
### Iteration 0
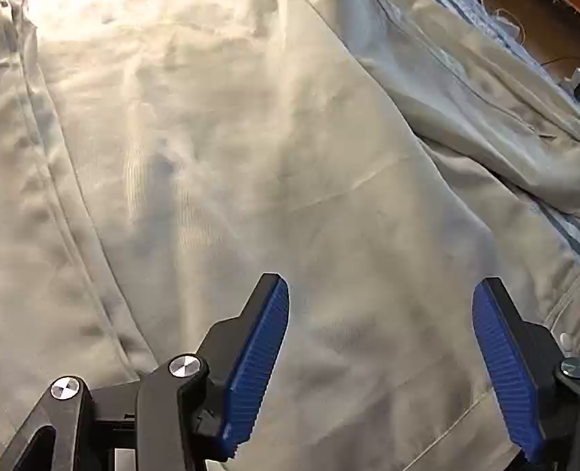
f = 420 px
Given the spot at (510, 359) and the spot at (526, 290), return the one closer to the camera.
The spot at (510, 359).
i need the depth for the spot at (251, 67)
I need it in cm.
Roughly 28.8 cm.
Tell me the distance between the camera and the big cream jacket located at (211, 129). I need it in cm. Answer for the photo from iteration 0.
Roughly 25.8 cm.

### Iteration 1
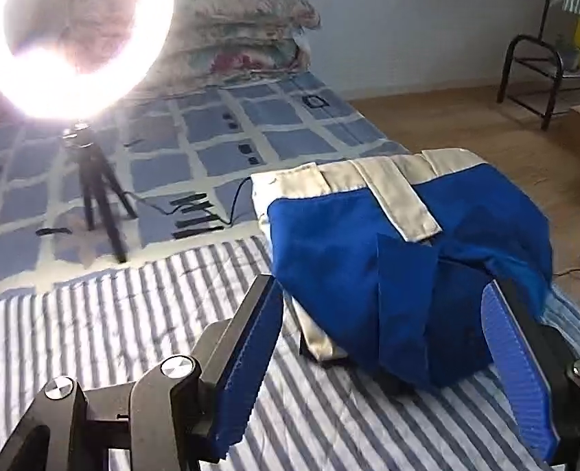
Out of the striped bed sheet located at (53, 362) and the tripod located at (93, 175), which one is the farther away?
The tripod.
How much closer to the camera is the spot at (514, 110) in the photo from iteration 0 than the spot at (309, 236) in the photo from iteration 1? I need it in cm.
10.4 cm.
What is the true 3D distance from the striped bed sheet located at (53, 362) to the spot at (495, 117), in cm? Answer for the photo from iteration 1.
Roughly 186.9 cm.
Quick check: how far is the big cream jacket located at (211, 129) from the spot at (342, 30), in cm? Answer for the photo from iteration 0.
Roughly 14.4 cm.
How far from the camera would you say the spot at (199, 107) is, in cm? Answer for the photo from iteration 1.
Roughly 100.6 cm.
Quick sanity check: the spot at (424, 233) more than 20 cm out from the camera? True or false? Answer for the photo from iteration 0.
True.
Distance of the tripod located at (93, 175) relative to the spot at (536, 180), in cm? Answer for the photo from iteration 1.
Roughly 135.8 cm.
